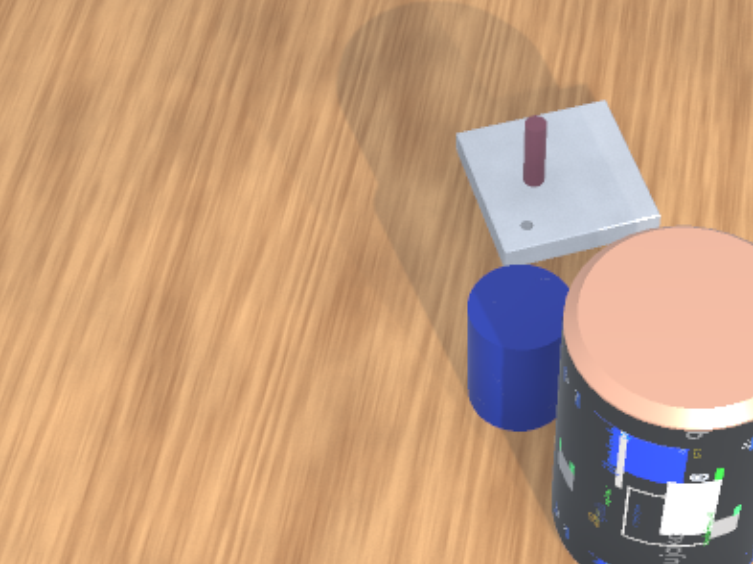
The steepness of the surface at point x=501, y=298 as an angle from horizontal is 0°.
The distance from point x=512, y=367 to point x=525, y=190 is 10.6cm.
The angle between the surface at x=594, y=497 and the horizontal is 90°.
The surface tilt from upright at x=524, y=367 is 0°.
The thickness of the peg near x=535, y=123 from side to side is 0.8cm.
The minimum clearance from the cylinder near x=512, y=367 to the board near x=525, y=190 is 3.6cm.
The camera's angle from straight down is 38°.
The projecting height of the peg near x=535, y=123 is 3.0cm.
